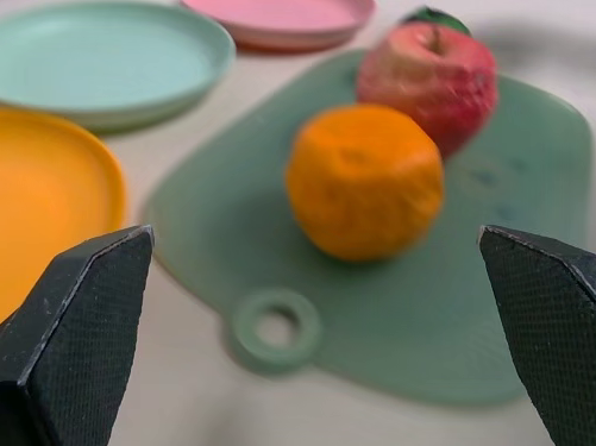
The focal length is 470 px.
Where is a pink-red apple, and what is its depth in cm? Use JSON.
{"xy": [428, 71], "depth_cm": 23.5}
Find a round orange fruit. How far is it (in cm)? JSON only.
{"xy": [364, 169], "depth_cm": 18.2}
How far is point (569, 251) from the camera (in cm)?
7.7
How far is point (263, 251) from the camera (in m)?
0.220
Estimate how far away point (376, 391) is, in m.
0.171
